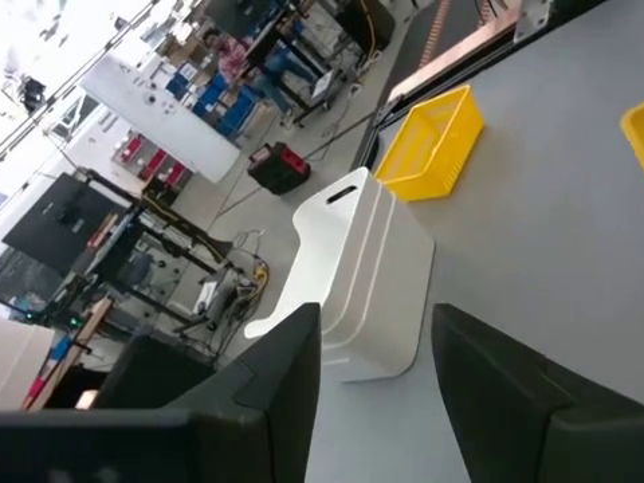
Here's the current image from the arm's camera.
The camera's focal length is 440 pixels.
Prompt: Find the distance between the surface at (294, 47) and the camera. Write numbers in words.
Response: Four hundred twenty-six centimetres

Prompt: How much is the distance from the surface at (27, 24) to the surface at (279, 22)? Write numbers in words.
Response: Two hundred seventy-three centimetres

Prompt: camera to the surface at (145, 47) distance pls
Write numbers in words.
Response: Five hundred one centimetres

